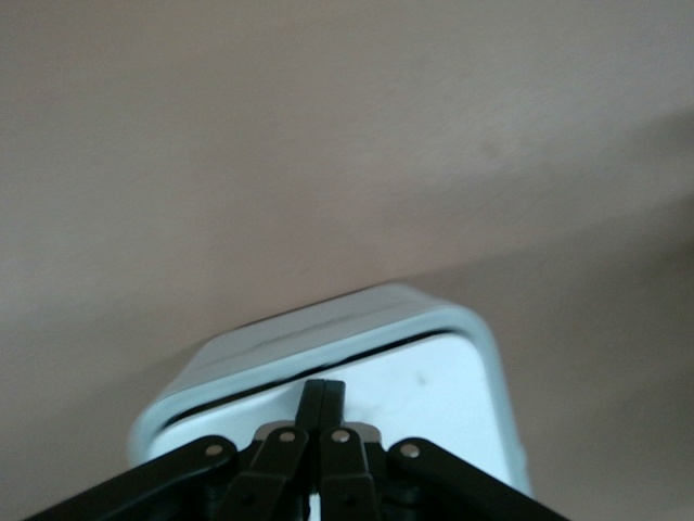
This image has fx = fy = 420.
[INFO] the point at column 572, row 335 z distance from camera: 308 millimeters
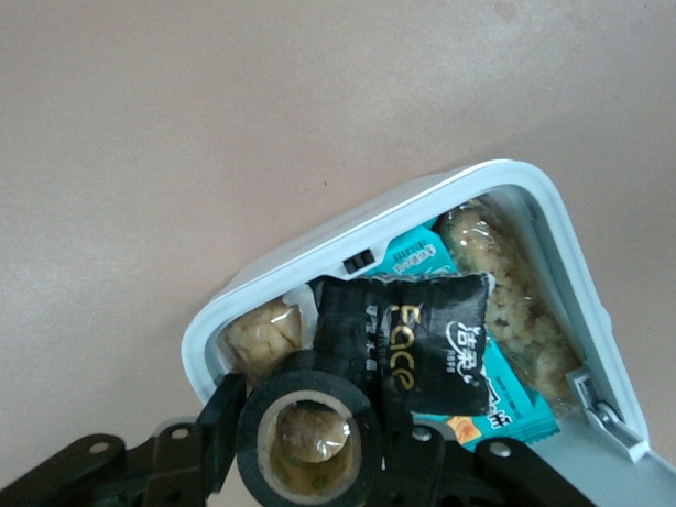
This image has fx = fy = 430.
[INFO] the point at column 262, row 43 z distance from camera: 249 millimeters
